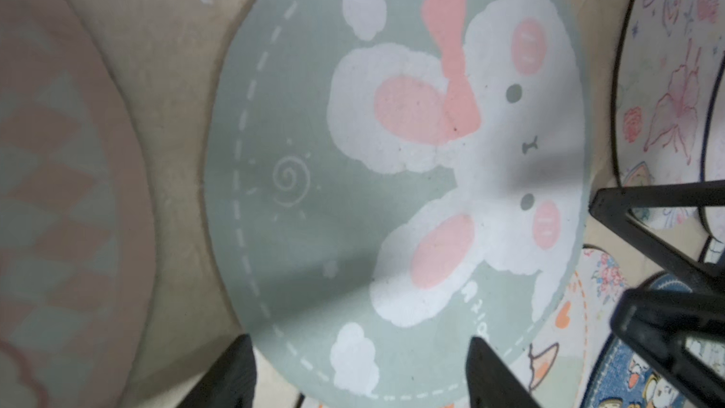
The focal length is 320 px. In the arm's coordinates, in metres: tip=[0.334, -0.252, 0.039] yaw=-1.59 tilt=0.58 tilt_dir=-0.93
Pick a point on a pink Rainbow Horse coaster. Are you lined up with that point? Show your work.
Pink Rainbow Horse coaster: pixel (40, 223)
Spot straight below the gripper: (345, 317)
Offset right in the image: about -0.075 m
Offset up in the image: about 0.044 m
Image right, in the arm's axes = (cos(yaw), sin(yaw)) = (cos(-1.59), sin(-1.59)) = (-0.019, -1.000)
Image up, in the arm's axes = (-sin(yaw), cos(yaw)) = (1.000, -0.019)
Move = offset right * image right + offset up * image up = -0.075 * (-0.019, -1.000) + 0.044 * (1.000, -0.019) = (0.045, 0.074) m
New position = tip + move = (0.334, -0.252) + (0.045, 0.074) = (0.379, -0.178) m
Length of the move = sqrt(0.045^2 + 0.074^2) = 0.087 m
Lined up (within 0.02 m)? 0.087 >= 0.02, so no
